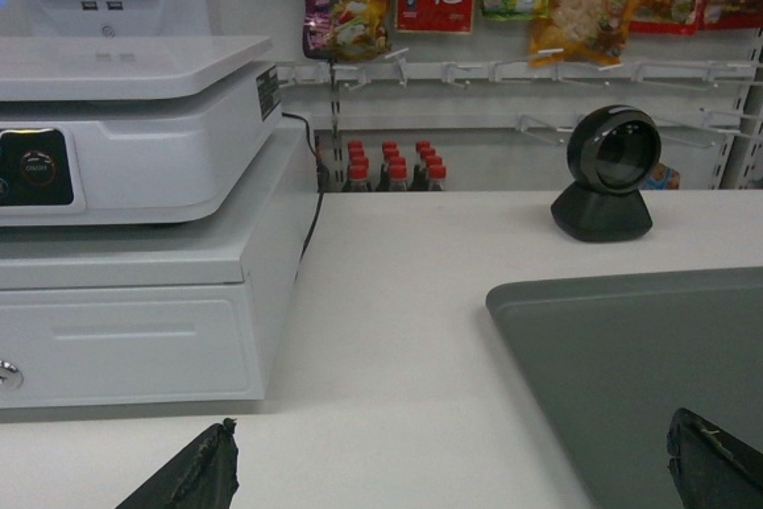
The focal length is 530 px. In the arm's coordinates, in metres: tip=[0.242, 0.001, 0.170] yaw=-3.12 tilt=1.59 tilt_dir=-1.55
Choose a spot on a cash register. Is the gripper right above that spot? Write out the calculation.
Cash register: pixel (113, 211)
Where the gripper would land: below the image
Offset right in the image ≈ -0.152 m
Offset up in the image ≈ 0.186 m
Image right, in the arm's axes = (cos(yaw), sin(yaw)) = (cos(-3.12), sin(-3.12)) = (-1.000, -0.022)
Image up, in the arm's axes = (-sin(yaw), cos(yaw)) = (0.022, -1.000)
Move = offset right · image right + offset up · image up = -0.152 · (-1.000, -0.022) + 0.186 · (0.022, -1.000) = (0.156, -0.183) m
Target = tip + move = (0.242, 0.001) + (0.156, -0.183) = (0.398, -0.182) m
Distance to move = √(0.156² + (-0.183)²) = 0.240 m
Lined up (within 0.02 m)? 0.240 ≥ 0.02, so no
